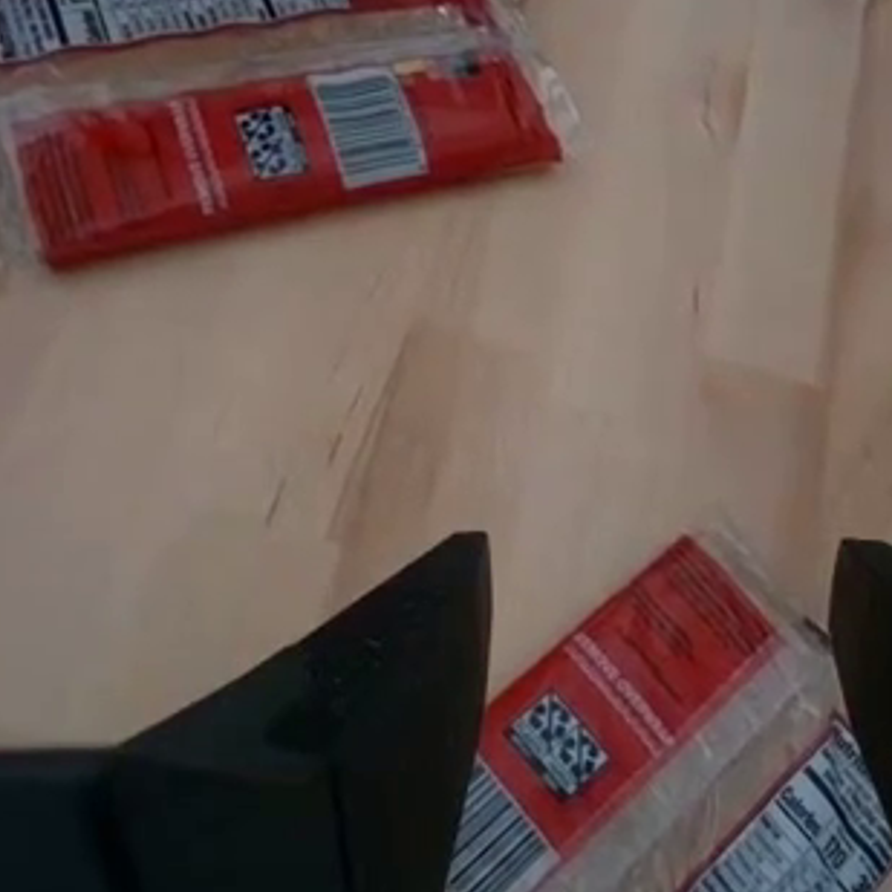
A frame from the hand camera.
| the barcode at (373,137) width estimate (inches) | 1 |
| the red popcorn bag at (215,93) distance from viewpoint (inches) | 11 |
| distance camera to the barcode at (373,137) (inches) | 12 |
